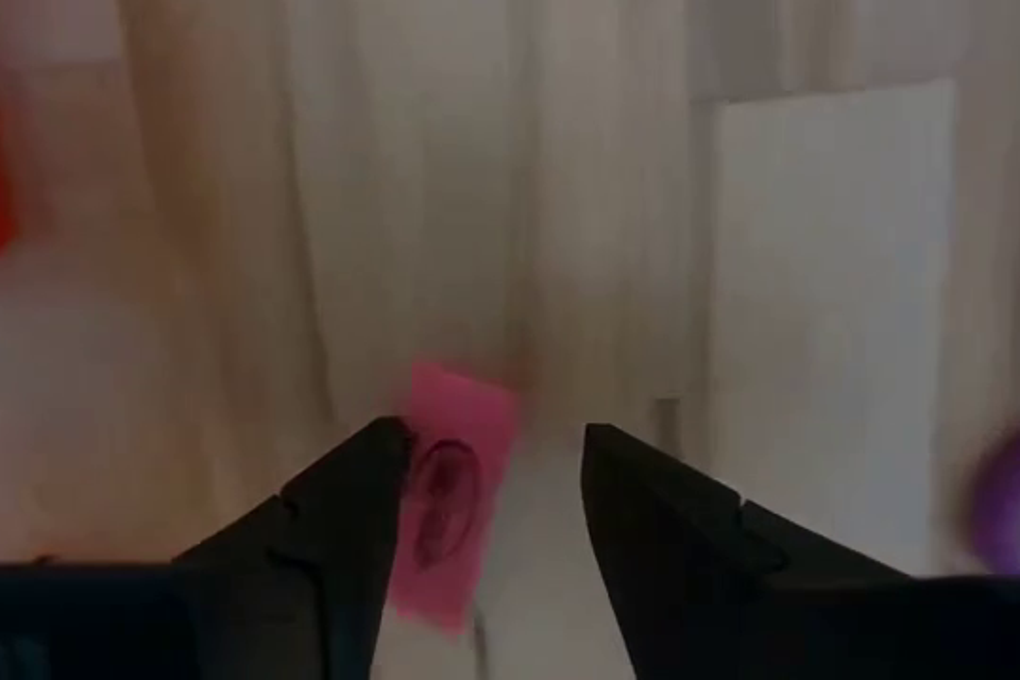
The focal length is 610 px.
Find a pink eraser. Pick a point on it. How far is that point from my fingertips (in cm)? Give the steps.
Where the fingertips would meet: at (502, 452), depth ≈ 11.0 cm
Pink eraser: at (446, 495), depth ≈ 10.5 cm
Ahead = object depth − fingertip depth = 10.5 − 11.0 = -0.5 cm
Right of the fingertips ≈ -1.0 cm
Down from the fingertips ≈ 0.7 cm
Straight-line distance = √(ahead² + right² + down²) = √((-0.5)² + (-1.0)² + 0.7²) = 1.3 cm
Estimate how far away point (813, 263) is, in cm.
10.8
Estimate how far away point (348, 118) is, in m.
0.099
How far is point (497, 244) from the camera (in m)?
0.104
